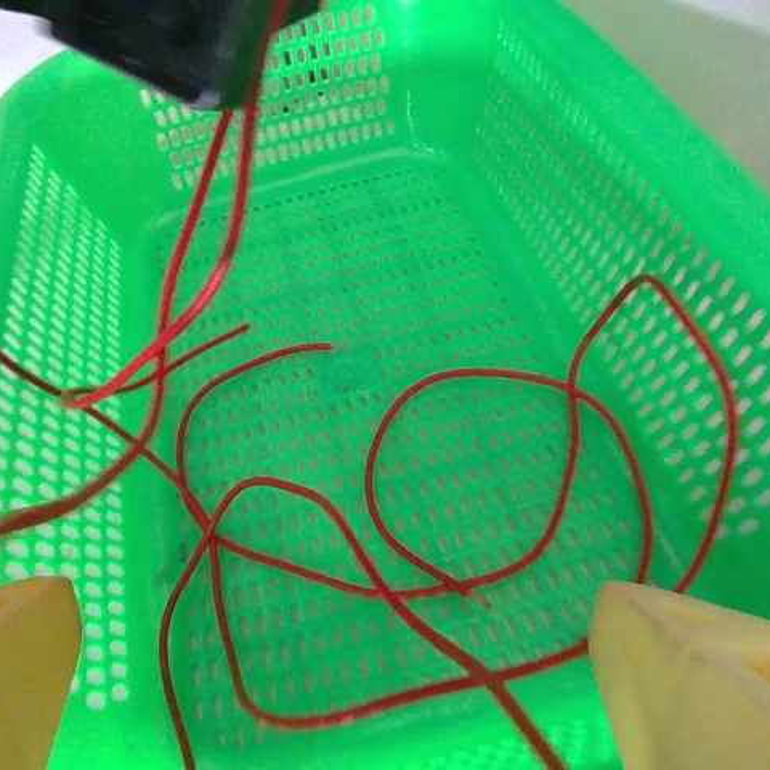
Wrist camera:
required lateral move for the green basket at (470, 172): right
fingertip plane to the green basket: 29.4 cm
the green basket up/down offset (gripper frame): up: 2.1 cm
